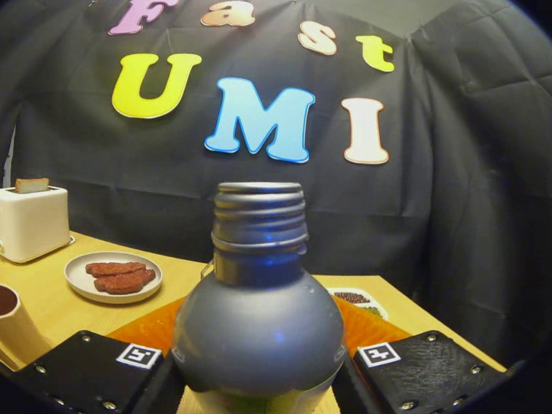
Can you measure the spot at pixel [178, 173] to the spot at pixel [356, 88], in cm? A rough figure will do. 71 centimetres
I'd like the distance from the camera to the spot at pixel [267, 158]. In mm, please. 712 millimetres
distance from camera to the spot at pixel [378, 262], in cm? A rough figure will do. 74 centimetres
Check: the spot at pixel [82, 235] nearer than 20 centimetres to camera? no
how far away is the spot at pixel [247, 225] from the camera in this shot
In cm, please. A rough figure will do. 7 centimetres
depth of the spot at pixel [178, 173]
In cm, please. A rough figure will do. 67 centimetres
